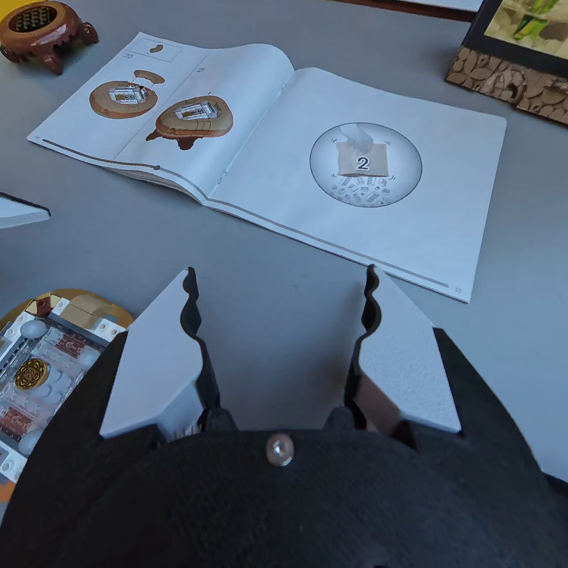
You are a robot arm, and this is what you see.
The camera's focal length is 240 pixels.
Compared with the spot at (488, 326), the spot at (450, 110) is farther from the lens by 0.06 m.
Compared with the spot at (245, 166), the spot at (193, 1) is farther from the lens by 0.10 m.
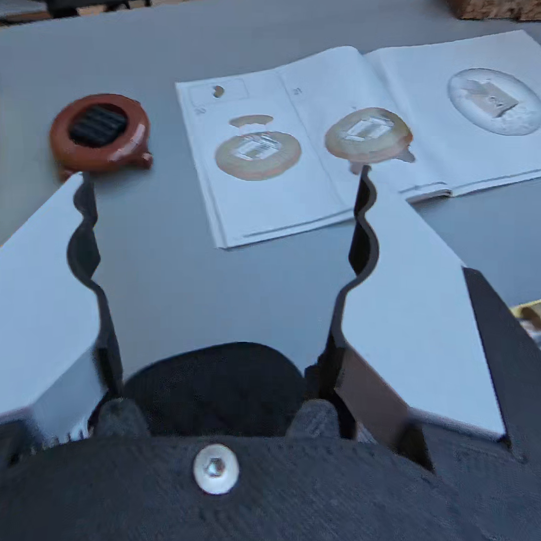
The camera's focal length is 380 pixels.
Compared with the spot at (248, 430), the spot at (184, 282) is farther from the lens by 0.04 m.
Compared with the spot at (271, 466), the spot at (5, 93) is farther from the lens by 0.25 m.
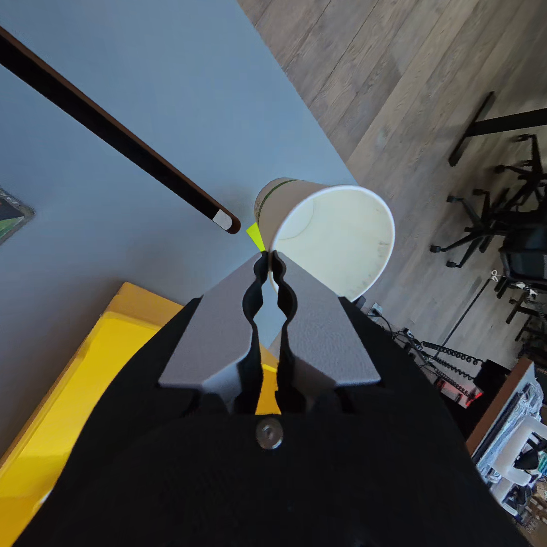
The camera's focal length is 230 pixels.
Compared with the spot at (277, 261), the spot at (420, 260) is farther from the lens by 1.73 m.
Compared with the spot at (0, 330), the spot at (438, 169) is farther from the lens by 1.42 m.
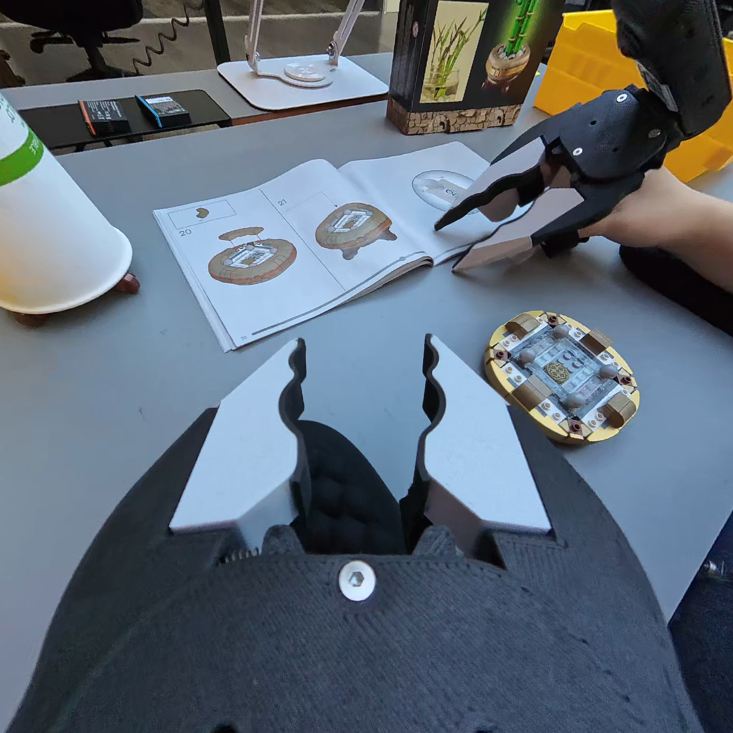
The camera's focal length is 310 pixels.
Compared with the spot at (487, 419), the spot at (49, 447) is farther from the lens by 0.08 m.
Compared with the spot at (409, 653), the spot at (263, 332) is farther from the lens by 0.18 m.
